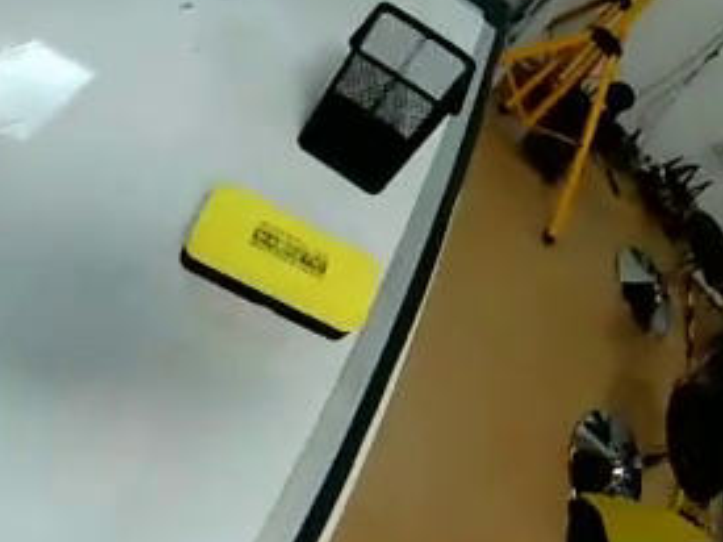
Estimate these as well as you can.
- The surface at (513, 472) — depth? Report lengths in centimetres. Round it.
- About 134 centimetres.
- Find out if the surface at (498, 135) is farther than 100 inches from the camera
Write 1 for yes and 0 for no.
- 0
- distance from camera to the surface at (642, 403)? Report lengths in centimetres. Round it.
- About 172 centimetres.
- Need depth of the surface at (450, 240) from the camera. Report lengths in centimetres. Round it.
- About 160 centimetres.
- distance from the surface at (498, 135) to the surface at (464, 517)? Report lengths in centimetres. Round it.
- About 133 centimetres.
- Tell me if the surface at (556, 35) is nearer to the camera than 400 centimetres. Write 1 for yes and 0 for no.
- 1
